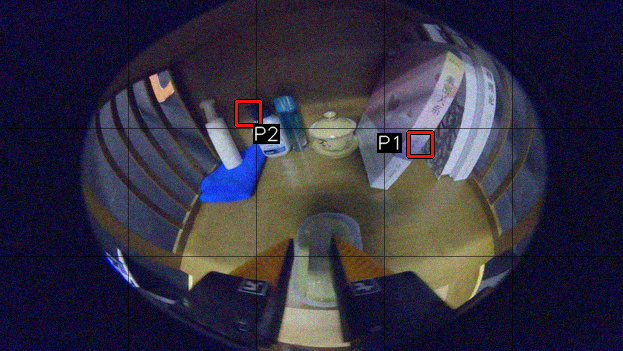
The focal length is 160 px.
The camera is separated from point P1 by 145 mm.
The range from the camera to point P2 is 277 mm.
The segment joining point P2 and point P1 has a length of 308 mm.
